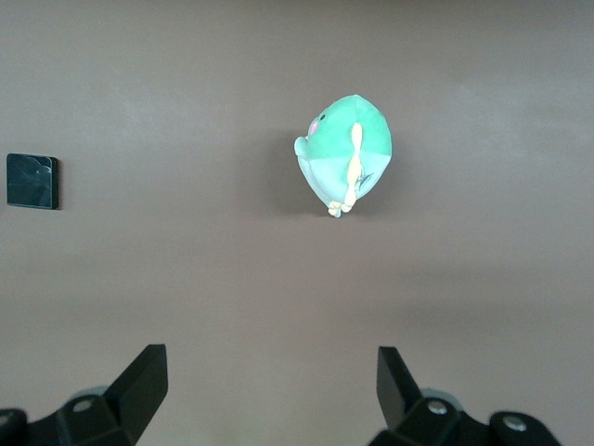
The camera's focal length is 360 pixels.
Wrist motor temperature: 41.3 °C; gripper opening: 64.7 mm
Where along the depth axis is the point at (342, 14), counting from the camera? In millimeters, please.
555 mm.
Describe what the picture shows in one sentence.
A teal and light blue plush toy and a small dark square object sit on a plain grayish surface, with two black gripper fingers visible at the bottom.
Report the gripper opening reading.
64.7 mm
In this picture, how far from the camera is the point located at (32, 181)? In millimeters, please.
571 mm.
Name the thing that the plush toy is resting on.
A plain grayish surface
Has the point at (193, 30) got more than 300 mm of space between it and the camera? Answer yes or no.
Yes.
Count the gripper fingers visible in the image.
Two
